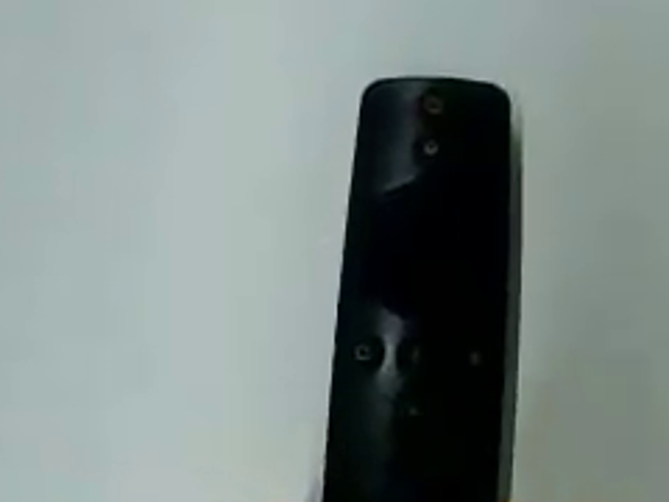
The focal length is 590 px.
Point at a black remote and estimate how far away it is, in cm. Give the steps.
Pixel: (416, 419)
Opposite edges: (332, 389), (504, 405)
Size in pixels = sqrt((504 - 332)^2 + (405 - 389)^2) = 173 px
True size ≈ 3.6 cm
Distance = focal length * true size / size in pixels = 590 * 3.6 / 173 = 12.3 cm
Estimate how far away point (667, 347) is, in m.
0.14
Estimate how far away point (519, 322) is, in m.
0.14
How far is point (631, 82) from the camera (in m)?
0.16
